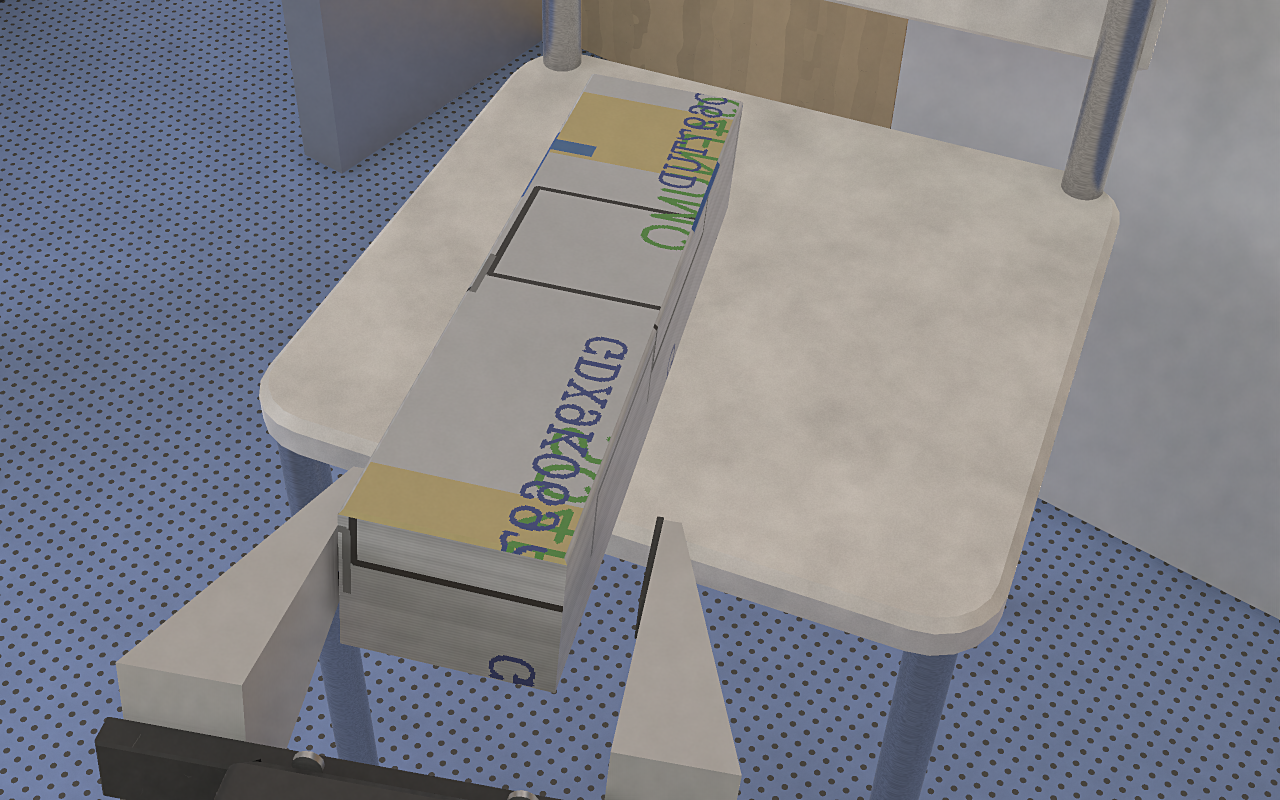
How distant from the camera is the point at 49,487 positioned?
4.840 feet

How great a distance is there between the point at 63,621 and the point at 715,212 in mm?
1103

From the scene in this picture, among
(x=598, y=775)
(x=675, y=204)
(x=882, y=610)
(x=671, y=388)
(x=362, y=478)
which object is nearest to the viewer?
(x=362, y=478)

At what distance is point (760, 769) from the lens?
1.279 m

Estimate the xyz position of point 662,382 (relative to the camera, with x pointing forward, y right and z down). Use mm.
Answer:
(376, 5, -4)

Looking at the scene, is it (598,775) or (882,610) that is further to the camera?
(598,775)

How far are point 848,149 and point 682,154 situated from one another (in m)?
0.714

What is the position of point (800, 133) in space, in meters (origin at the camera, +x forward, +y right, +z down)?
(1.111, 0.111, -0.185)

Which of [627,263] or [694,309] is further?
[694,309]

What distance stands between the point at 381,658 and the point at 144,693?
43.95 inches

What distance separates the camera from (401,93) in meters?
1.844

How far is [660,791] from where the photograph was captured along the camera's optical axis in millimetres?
249

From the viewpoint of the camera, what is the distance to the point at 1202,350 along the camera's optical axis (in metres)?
1.284

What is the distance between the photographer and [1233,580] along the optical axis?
1401 mm

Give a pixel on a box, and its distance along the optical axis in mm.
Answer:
(540, 394), 319 mm

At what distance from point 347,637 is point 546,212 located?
11.9cm

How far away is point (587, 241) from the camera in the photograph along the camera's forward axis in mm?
367

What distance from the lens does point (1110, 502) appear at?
1437 millimetres
